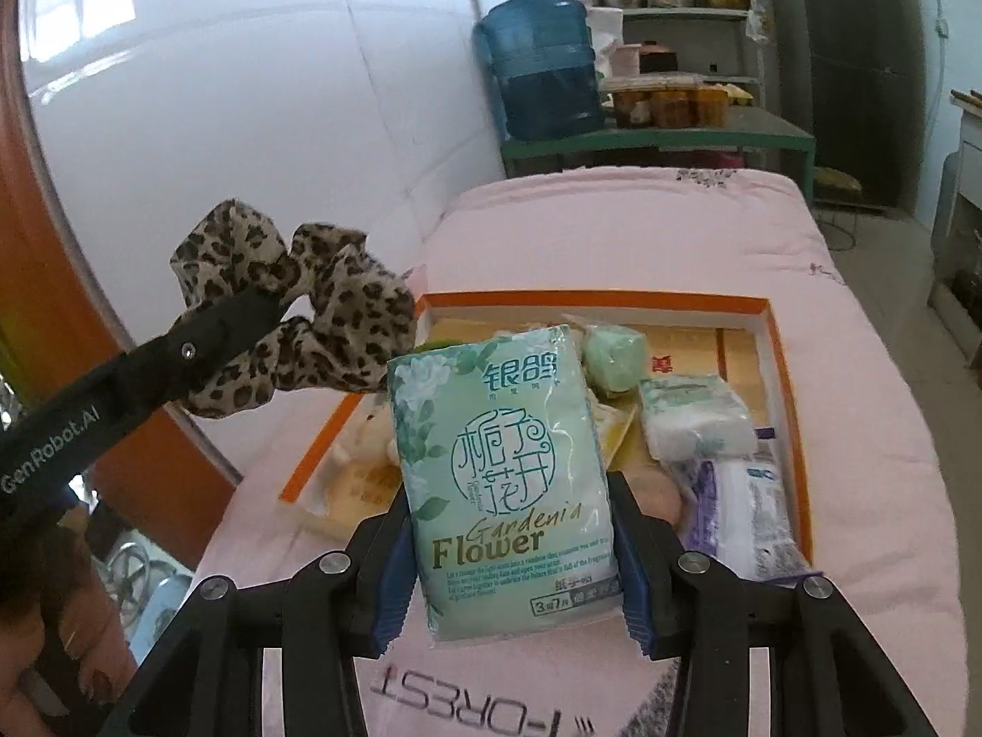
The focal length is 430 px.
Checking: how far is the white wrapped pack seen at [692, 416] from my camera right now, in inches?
About 7.8 in from the camera.
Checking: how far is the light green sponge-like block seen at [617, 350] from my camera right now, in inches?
About 10.0 in from the camera.
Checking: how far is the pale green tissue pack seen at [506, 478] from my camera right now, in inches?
About 3.9 in from the camera.
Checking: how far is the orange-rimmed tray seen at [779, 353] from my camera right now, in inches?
About 9.8 in from the camera.
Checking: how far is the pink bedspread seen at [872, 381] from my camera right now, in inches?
About 9.6 in from the camera.
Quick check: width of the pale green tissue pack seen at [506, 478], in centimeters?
roughly 4.9 cm
